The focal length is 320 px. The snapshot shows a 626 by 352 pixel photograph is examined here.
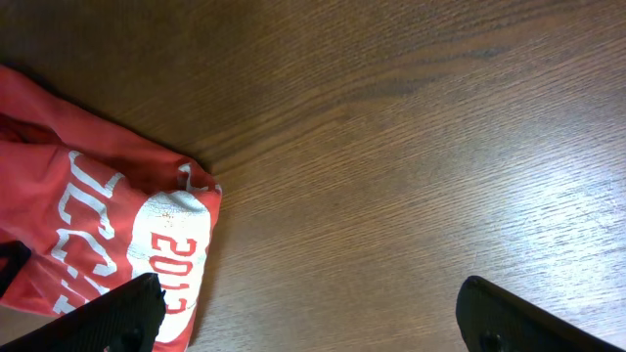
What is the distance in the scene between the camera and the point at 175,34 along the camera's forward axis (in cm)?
21.4

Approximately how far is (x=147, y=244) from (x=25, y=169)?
11.9cm

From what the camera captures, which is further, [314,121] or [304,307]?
[304,307]

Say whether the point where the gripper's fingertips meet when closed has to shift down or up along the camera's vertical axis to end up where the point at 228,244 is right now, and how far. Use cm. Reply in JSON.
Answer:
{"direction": "down", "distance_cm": 2.2}

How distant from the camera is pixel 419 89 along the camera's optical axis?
0.199 meters

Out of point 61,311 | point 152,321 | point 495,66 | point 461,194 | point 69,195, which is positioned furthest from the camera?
point 61,311

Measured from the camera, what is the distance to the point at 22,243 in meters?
0.270

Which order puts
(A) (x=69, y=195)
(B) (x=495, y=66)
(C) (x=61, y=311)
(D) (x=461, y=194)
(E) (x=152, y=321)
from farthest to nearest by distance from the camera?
1. (C) (x=61, y=311)
2. (A) (x=69, y=195)
3. (D) (x=461, y=194)
4. (B) (x=495, y=66)
5. (E) (x=152, y=321)

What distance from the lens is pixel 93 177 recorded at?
232 mm

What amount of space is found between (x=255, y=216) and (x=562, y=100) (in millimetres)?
215

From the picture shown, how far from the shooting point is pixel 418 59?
194 millimetres

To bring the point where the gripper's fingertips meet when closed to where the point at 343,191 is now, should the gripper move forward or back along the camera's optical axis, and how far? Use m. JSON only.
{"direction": "forward", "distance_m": 0.132}

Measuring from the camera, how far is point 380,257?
238 mm

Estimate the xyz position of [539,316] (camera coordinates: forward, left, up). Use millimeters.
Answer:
(67, -49, -30)

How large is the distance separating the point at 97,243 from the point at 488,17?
1.012ft

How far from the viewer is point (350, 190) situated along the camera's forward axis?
0.742 feet

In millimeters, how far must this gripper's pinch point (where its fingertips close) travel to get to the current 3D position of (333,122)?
139

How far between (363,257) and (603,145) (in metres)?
0.168

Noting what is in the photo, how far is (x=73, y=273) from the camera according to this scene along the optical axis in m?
0.259

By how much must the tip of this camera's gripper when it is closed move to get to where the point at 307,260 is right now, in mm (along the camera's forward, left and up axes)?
(154, 2, -32)

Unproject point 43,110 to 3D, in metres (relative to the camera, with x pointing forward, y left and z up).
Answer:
(0.237, 0.201, 0.048)

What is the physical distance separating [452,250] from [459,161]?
6.6 cm

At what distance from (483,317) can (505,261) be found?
171 millimetres

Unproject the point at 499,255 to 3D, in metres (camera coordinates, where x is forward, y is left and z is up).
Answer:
(0.222, -0.134, -0.057)

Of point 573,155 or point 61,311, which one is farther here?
point 61,311

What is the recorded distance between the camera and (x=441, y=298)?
23.9 centimetres
